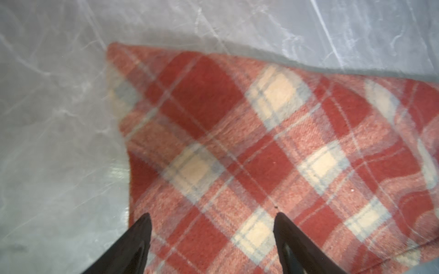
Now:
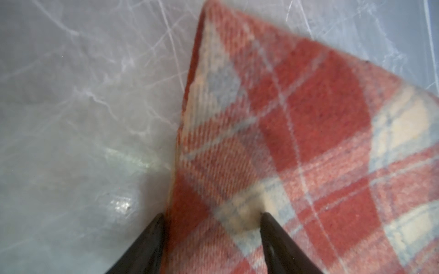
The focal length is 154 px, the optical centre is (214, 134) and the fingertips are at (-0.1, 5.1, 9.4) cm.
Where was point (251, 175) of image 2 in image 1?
[179, 144]
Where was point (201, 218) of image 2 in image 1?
[152, 179]
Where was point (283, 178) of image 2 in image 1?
[202, 143]
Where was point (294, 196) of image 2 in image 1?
[218, 155]
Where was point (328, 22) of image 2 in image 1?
[229, 26]
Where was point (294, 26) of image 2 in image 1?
[203, 35]
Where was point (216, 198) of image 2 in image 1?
[160, 164]
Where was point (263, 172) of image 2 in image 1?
[186, 141]
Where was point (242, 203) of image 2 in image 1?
[181, 165]
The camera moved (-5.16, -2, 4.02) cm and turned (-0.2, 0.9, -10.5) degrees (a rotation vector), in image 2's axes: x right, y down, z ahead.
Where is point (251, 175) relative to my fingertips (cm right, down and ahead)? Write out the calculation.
In image 1: (179, 144)
Lens distortion: small
Corrected for the turn = (179, 144) rotated by (0.2, -0.9, 10.5) degrees = (175, 137)
Disparity in x = 175 - 251 = -76 px
Pixels from centre = 175 - 214 = -39 px
Depth = (focal length × move right - pixels from centre × move ahead) / disparity = (154 × (-5.16) - (-39) × 4.02) / (-76) = (-794.64 - (-156.78)) / (-76) = -637.86 / (-76) = 8.4 cm
Right of the camera = (x - centre x) × depth / focal length = (251 - 214) × 8.4 / 154 = 2.0 cm
Down from the camera = (y - centre y) × depth / focal length = (175 - 134) × 8.4 / 154 = 2.2 cm
Offset = (right, down, depth) - fingertips = (2.0, 2.2, 8.4) - (-0.1, 5.1, 9.4) = (2.1, -2.9, -1.0) cm
Between the fingers? no
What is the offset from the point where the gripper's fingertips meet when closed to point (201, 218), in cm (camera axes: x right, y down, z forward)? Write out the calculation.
In image 1: (152, 179)
Lens distortion: small
Corrected for the turn = (152, 179) rotated by (0.2, -0.9, 10.5) degrees = (142, 166)
Disparity in x = 142 - 201 = -59 px
Pixels from centre = 142 - 214 = -72 px
Depth = (focal length × move right - pixels from centre × move ahead) / disparity = (154 × (-5.16) - (-72) × 4.02) / (-59) = (-794.64 - (-289.44)) / (-59) = -505.2 / (-59) = 8.6 cm
Right of the camera ≈ -0.7 cm
Down from the camera ≈ 4.4 cm
Offset = (right, down, depth) - fingertips = (-0.7, 4.4, 8.6) - (-0.1, 5.1, 9.4) = (-0.6, -0.7, -0.8) cm
Between the fingers? maybe
